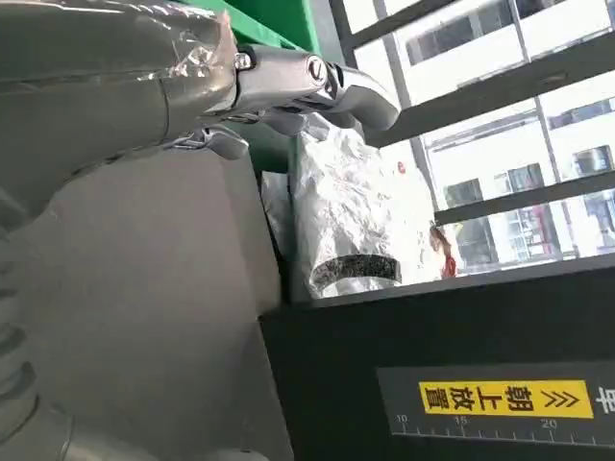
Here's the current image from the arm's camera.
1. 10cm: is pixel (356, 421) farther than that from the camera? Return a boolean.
true
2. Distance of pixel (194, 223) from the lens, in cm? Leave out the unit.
28.1
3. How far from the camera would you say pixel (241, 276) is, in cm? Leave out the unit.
31.4
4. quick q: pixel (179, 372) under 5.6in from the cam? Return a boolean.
false
